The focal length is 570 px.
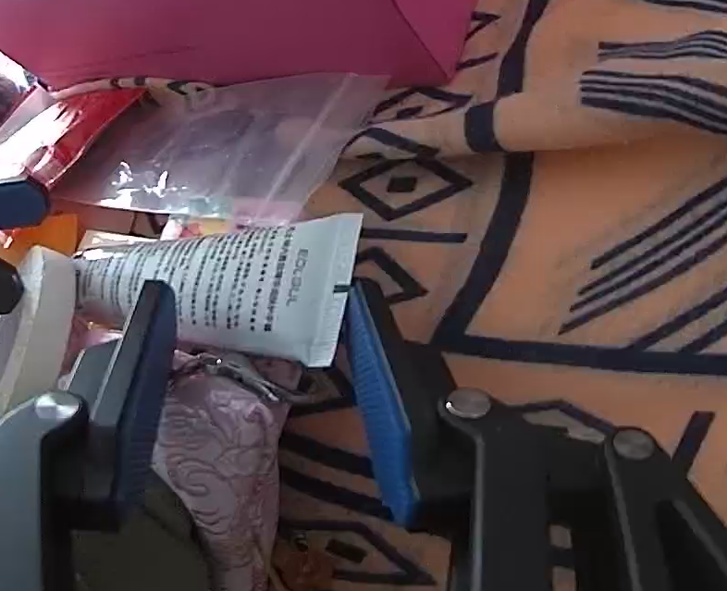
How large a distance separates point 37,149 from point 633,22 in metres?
0.246

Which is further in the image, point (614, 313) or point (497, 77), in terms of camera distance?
point (497, 77)

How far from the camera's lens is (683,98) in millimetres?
107

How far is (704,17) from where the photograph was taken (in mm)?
120

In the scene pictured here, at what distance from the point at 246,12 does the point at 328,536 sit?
15.3 centimetres

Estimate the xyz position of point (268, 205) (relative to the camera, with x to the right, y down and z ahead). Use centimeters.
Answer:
(-2.6, -2.4, 15.2)

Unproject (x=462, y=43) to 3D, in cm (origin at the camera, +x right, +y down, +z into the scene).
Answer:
(3.3, -7.6, 16.5)

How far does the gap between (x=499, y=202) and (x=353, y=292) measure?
0.051 metres

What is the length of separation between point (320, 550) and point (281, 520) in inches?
0.57

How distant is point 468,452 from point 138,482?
0.047 meters

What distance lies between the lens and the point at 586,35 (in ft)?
0.460

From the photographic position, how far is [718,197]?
0.113m

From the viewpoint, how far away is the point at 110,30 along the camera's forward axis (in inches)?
7.79

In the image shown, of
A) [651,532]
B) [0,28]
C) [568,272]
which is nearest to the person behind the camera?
[651,532]

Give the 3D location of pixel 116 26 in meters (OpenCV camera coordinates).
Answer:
(-0.097, -0.105, 0.192)

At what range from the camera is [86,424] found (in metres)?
0.073

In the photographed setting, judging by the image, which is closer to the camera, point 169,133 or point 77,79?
point 169,133

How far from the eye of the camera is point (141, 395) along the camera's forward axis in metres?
0.084

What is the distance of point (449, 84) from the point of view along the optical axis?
164 mm

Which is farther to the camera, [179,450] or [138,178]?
[138,178]

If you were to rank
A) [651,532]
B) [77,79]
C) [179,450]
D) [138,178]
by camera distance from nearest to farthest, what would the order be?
[651,532]
[179,450]
[138,178]
[77,79]

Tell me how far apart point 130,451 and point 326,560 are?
3.07 inches

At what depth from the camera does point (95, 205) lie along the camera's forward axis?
0.212 meters
